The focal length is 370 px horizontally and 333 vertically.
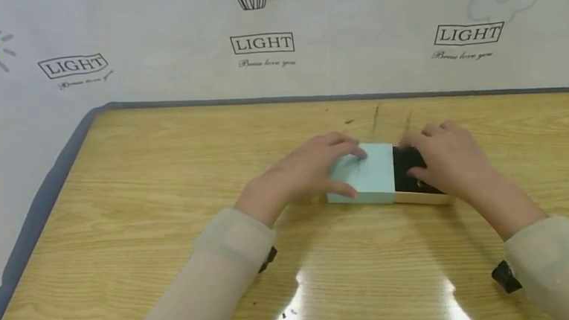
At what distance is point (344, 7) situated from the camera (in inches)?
20.59

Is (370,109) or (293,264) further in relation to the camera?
(370,109)

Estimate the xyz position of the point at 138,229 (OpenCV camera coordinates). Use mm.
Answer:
(-207, 110, 538)

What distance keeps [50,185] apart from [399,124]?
0.554 m

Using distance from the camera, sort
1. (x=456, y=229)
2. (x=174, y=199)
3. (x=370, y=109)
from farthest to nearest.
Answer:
1. (x=370, y=109)
2. (x=174, y=199)
3. (x=456, y=229)

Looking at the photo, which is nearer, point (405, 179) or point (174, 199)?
point (405, 179)

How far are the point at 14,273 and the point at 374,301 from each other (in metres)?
0.474

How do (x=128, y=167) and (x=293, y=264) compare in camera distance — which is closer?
(x=293, y=264)

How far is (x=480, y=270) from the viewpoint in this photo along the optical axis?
0.428 metres

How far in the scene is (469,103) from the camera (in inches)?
23.56

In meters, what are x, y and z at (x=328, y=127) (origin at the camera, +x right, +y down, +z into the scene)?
(0.073, -0.058, 0.608)

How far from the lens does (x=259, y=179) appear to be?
426mm

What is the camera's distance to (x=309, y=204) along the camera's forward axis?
0.522 meters

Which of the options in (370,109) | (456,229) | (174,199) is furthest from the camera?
(370,109)

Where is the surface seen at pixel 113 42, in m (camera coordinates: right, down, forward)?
(-0.249, -0.189, 0.592)

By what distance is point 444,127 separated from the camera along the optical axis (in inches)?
18.57

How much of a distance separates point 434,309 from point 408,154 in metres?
0.227

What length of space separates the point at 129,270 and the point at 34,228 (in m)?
0.175

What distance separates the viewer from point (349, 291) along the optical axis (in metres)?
0.434

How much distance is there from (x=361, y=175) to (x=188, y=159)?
0.278 m

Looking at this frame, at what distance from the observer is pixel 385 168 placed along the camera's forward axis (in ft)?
1.650

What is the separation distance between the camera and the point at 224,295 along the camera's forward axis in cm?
32.6

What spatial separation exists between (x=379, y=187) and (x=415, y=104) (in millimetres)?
209
